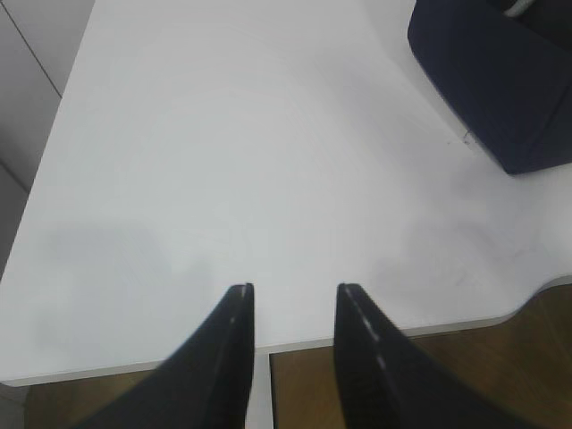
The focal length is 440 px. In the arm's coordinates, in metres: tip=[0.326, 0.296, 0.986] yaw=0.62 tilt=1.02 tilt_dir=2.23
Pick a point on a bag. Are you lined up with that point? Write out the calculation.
Bag: at (500, 80)
Going straight down, the gripper lands: below the picture
Offset right in the picture ≈ 0.164 m
Offset up in the picture ≈ 0.258 m
Picture right, in the arm's axes = (cos(yaw), sin(yaw)) = (cos(0.62), sin(0.62)) = (0.814, 0.581)
Picture up, in the arm's axes = (-sin(yaw), cos(yaw)) = (-0.581, 0.814)
Move = offset right × picture right + offset up × picture up = 0.164 × (0.814, 0.581) + 0.258 × (-0.581, 0.814) = (-0.016, 0.305) m
New position = tip + move = (0.326, 0.296) + (-0.016, 0.305) = (0.310, 0.601) m
Distance to move = √((-0.016)² + 0.305²) = 0.305 m
Lined up (within 0.02 m)? 0.305 ≥ 0.02, so no
